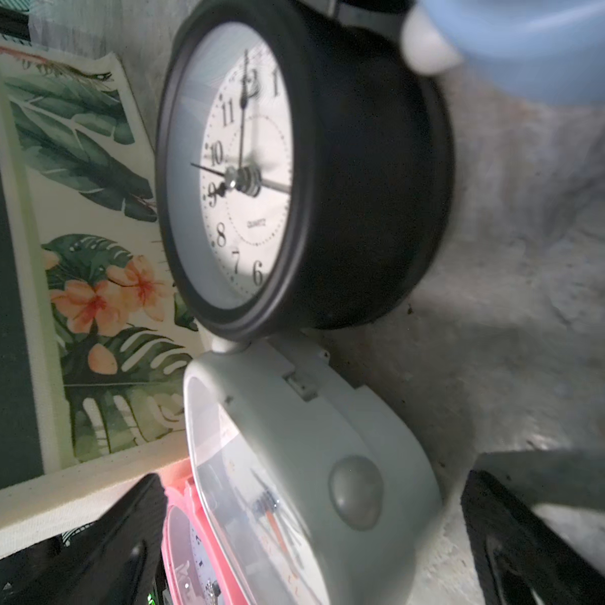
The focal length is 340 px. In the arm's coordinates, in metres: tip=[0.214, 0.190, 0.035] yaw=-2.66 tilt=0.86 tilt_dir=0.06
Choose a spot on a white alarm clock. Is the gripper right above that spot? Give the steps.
White alarm clock: pixel (308, 460)
Going straight down, the gripper lands at: (381, 445)
Gap right in the picture ≈ 0.007 m (measured in the arm's xy plane; from this camera angle, the point appears left of the landing spot)
Gap up in the picture ≈ 0.016 m (measured in the arm's xy plane; from this camera angle, the point appears below the landing spot)
Picture right, in the arm's axes = (cos(yaw), sin(yaw)) = (cos(-2.66), sin(-2.66)) = (-0.886, -0.463)
Picture up, in the arm's axes = (-sin(yaw), cos(yaw)) = (0.463, -0.886)
Move = gap right · picture right + gap up · picture up = 0.007 · (-0.886, -0.463) + 0.016 · (0.463, -0.886) = (0.001, -0.017) m
Target = tip + move = (0.214, 0.190) + (0.001, -0.017) = (0.215, 0.173) m
Length of the move = √(0.001² + (-0.017)²) = 0.017 m
Lined up (within 0.02 m)? 0.017 < 0.02, so yes
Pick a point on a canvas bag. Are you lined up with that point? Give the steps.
Canvas bag: pixel (89, 182)
Going straight down, the gripper lands at: (381, 445)
Gap right in the picture ≈ -0.173 m
Gap up in the picture ≈ 0.097 m
Picture right, in the arm's axes = (cos(yaw), sin(yaw)) = (cos(-2.66), sin(-2.66)) = (-0.886, -0.463)
Picture up, in the arm's axes = (-sin(yaw), cos(yaw)) = (0.463, -0.886)
Move = gap right · picture right + gap up · picture up = -0.173 · (-0.886, -0.463) + 0.097 · (0.463, -0.886) = (0.198, -0.006) m
Target = tip + move = (0.214, 0.190) + (0.198, -0.006) = (0.412, 0.184) m
Length of the move = √(0.198² + (-0.006)²) = 0.198 m
Lined up (within 0.02 m)? 0.198 ≥ 0.02, so no
